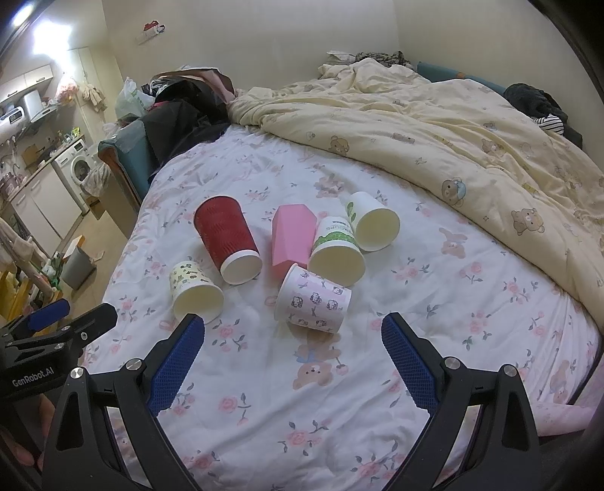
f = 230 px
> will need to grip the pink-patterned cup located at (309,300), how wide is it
approximately 2.8 inches
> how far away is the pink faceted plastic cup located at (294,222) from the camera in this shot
approximately 12.5 inches
